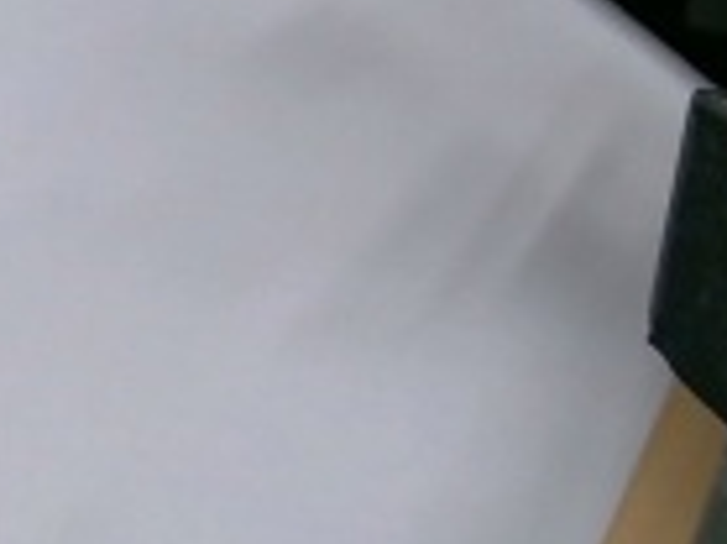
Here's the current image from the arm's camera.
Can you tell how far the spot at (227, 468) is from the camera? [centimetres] 26.4 cm
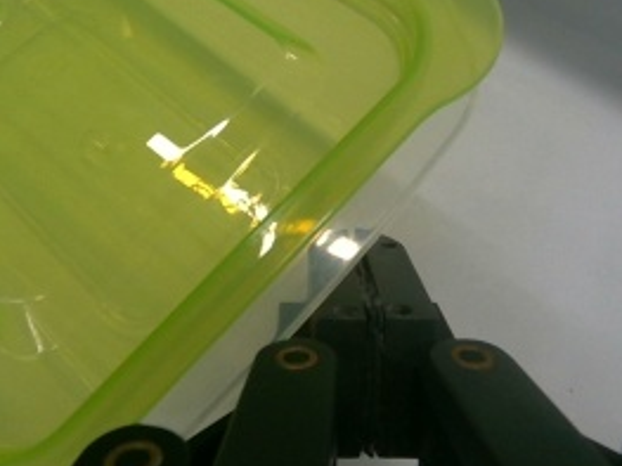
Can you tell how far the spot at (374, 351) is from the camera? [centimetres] 7.7 cm
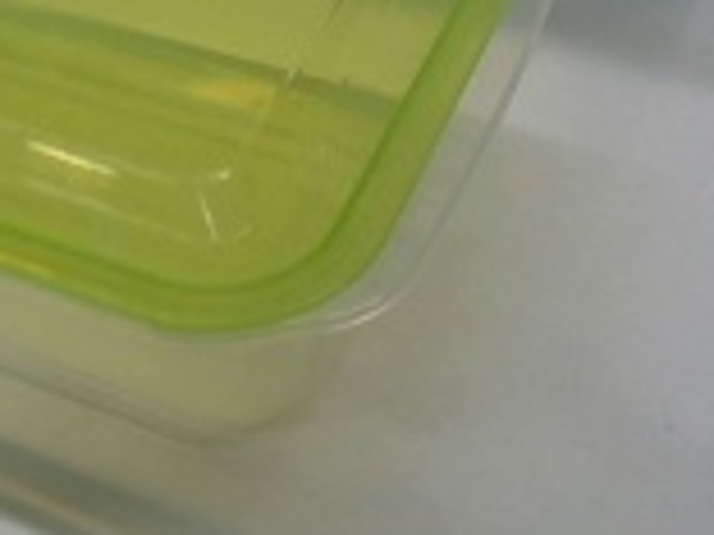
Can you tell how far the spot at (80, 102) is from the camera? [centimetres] 21.1 cm
